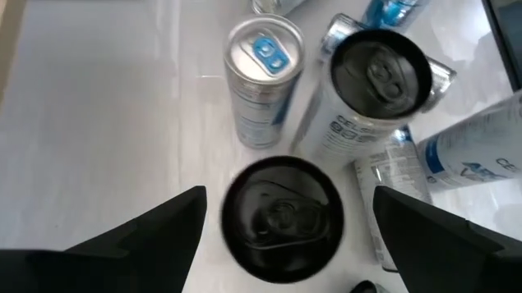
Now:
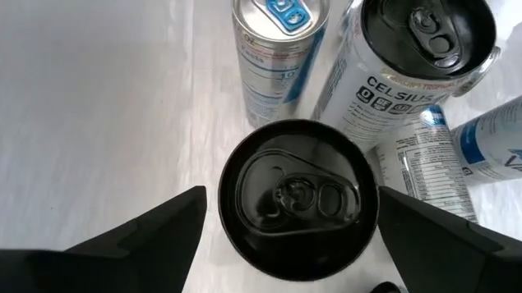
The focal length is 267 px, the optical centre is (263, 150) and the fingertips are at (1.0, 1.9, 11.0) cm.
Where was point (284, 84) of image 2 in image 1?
[270, 113]
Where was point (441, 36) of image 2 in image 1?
[392, 84]
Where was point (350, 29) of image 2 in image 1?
[322, 76]
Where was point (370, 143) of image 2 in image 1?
[345, 160]
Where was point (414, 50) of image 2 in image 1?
[372, 95]
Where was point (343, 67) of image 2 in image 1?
[318, 104]
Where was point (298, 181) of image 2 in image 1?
[283, 205]
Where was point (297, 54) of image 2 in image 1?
[280, 92]
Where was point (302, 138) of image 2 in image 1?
[285, 169]
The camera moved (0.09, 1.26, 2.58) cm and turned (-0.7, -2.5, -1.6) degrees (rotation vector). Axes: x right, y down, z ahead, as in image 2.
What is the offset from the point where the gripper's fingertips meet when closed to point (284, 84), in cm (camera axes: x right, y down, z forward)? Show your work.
Same point in image 1: (270, 113)
Lens distortion: small
Corrected for the turn = (270, 113) rotated by (0.7, 2.5, 1.6) degrees = (283, 110)
Shift in y = 110 - 84 = 26 px
Pixels from centre = 110 - 150 = -40 px
Depth = (focal length * move down - pixels from centre * move ahead) / shift = (267 * 1.26 - (-40) * 2.58) / 26 = (336.42 - (-103.2)) / 26 = 439.62 / 26 = 16.9 cm
Right of the camera = (x - centre x) * depth / focal length = (284 - 263) * 16.9 / 267 = 1.3 cm
Down from the camera = (y - centre y) * depth / focal length = (84 - 150) * 16.9 / 267 = -4.2 cm
From the fingertips = (right, down, depth) - fingertips = (1.3, -4.2, 16.9) - (1.0, 1.9, 11.0) = (0.3, -6.1, 5.9) cm
Is that point where the fingertips would close? no
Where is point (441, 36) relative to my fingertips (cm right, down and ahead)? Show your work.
Same point in image 1: (392, 84)
Lens distortion: small
Corrected for the turn = (392, 84) rotated by (0.7, 2.5, 1.6) degrees = (409, 83)
Shift in y = 83 - 36 = 47 px
Pixels from centre = 83 - 150 = -67 px
Depth = (focal length * move down - pixels from centre * move ahead) / shift = (267 * 1.26 - (-67) * 2.58) / 47 = (336.42 - (-172.86)) / 47 = 509.28 / 47 = 10.8 cm
Right of the camera = (x - centre x) * depth / focal length = (441 - 263) * 10.8 / 267 = 7.2 cm
Down from the camera = (y - centre y) * depth / focal length = (36 - 150) * 10.8 / 267 = -4.6 cm
From the fingertips = (right, down, depth) - fingertips = (7.2, -4.6, 10.8) - (1.0, 1.9, 11.0) = (6.2, -6.5, -0.2) cm
Is that point where the fingertips would close? no
